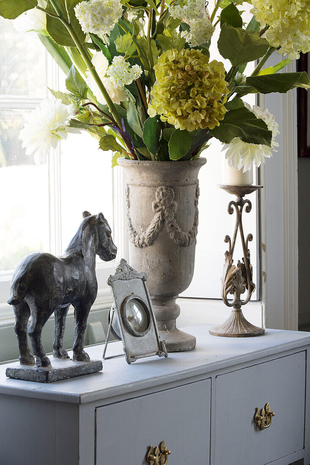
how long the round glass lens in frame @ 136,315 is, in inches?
It's 2.7 in long.
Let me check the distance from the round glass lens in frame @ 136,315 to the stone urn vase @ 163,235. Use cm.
That's roughly 16.7 cm.
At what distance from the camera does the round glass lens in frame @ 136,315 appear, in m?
It's roughly 1.780 m from the lens.
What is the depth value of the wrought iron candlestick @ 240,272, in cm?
Maybe 206.2 cm.
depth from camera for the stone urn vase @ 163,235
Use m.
The depth is 1.819 m.
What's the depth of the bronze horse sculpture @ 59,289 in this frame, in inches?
The depth is 63.8 in.
